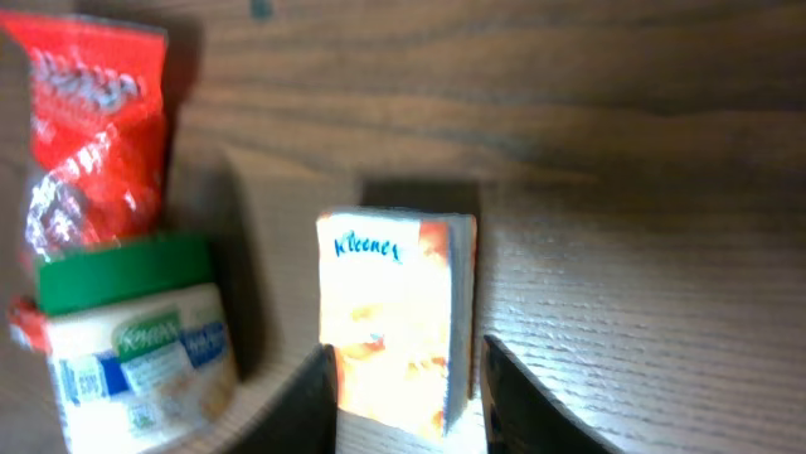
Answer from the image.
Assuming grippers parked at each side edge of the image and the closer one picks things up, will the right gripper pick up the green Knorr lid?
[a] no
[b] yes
a
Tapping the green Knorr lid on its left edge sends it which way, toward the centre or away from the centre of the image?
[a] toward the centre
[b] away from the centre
a
